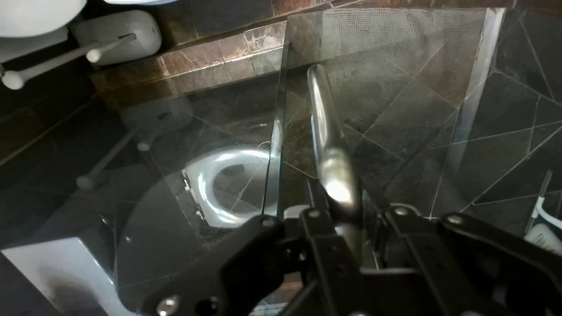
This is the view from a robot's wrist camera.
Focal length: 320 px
What's the distance to the spot at (373, 195) from the camera position?
Answer: 14.3 cm.
Can you tell me which is farther away, the spot at (163, 108) or the spot at (104, 177)?
Answer: The spot at (163, 108).
what's the real distance the spot at (175, 116) to the spot at (373, 195)
Answer: 125.7 cm.
What depth does the camera see the spot at (73, 30) at?
Answer: 110.3 cm.
From where this photo was taken, how far away is the spot at (175, 116)?
Answer: 129.2 cm.
How far is the spot at (209, 78) from me, looking through this camera?
Answer: 116.8 cm.
